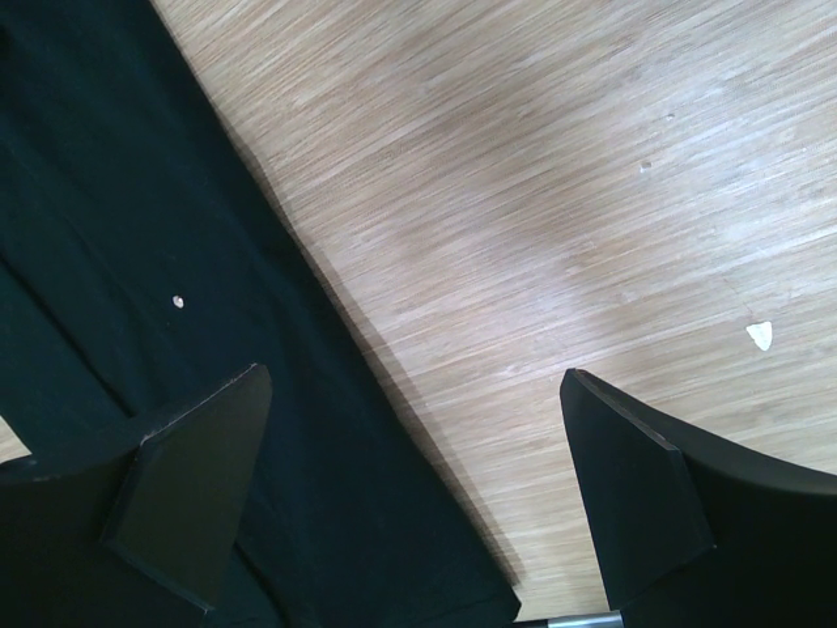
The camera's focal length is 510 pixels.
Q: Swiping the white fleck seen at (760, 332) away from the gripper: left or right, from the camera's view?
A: Right.
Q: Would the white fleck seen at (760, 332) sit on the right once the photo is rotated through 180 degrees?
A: No.
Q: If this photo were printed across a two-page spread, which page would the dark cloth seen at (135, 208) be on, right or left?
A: Left.
